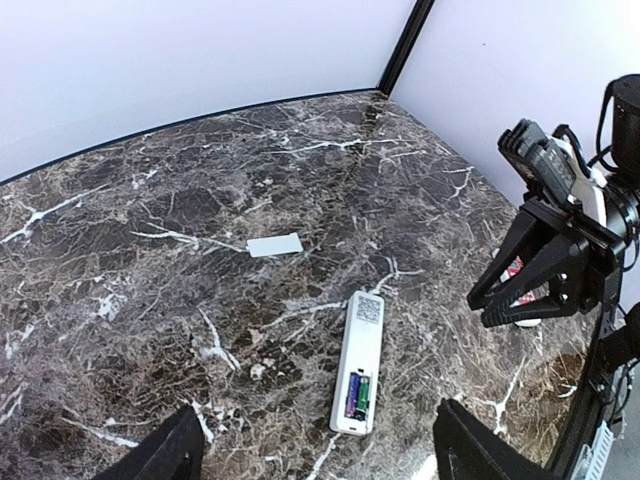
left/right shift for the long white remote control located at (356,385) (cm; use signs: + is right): +3.8
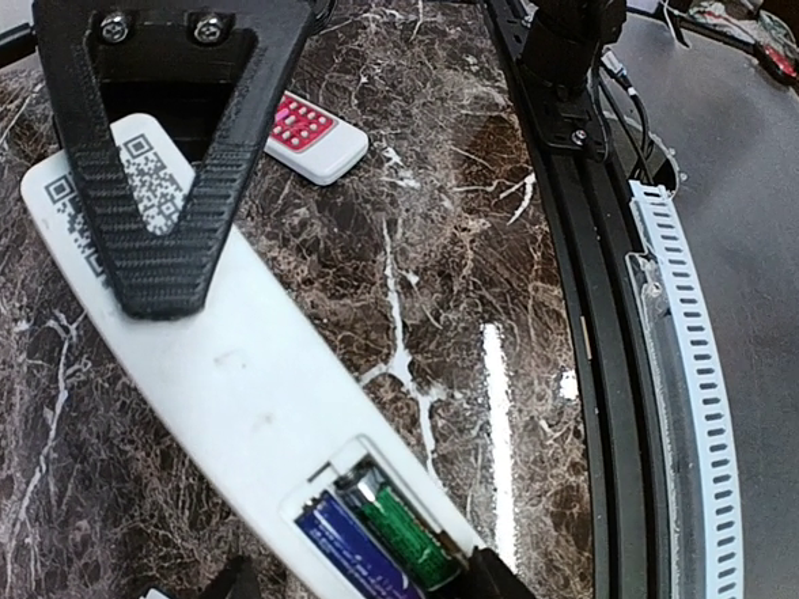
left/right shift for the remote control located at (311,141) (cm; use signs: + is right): -3.3
